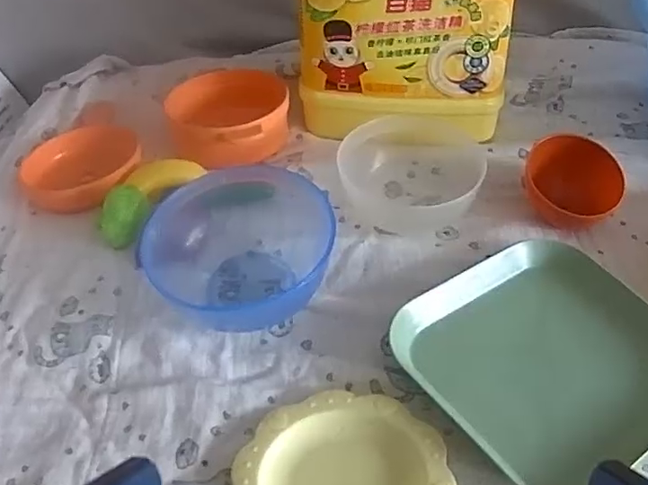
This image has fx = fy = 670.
Could a parallel gripper set to 1.2 in close around the orange bowl at (572,178)? (yes/no) Answer: no
Need to know the nearer one: the orange bowl at (572,178) or the green plate. Answer: green plate
